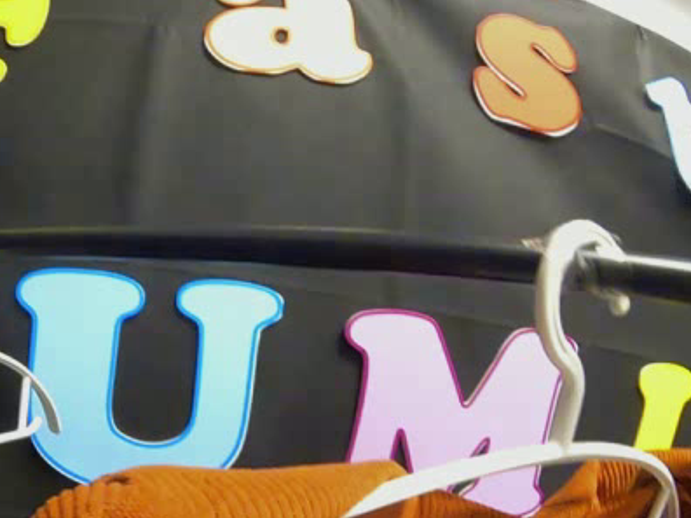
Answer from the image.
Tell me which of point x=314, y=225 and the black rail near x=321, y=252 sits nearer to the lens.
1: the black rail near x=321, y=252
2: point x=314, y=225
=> 1: the black rail near x=321, y=252
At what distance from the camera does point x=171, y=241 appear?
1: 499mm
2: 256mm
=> 2: 256mm
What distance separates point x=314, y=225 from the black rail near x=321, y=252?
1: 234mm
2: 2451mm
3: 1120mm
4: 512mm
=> 4: 512mm
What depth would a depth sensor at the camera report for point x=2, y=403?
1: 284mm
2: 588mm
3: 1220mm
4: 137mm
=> 2: 588mm
